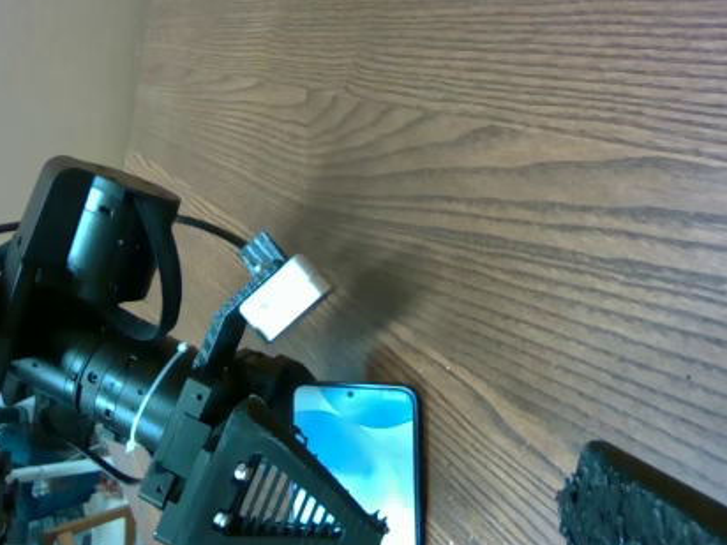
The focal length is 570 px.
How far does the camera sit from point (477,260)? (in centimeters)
28.5
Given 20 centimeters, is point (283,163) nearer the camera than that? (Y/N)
N
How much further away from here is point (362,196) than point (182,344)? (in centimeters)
8.0
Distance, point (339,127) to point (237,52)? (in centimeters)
19.6
